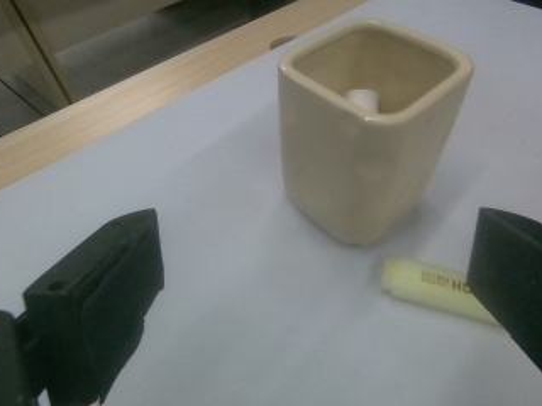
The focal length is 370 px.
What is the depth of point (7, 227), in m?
0.261
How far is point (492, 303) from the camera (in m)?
0.087
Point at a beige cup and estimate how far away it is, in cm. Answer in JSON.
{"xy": [359, 153], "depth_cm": 17.4}
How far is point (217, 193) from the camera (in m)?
0.276
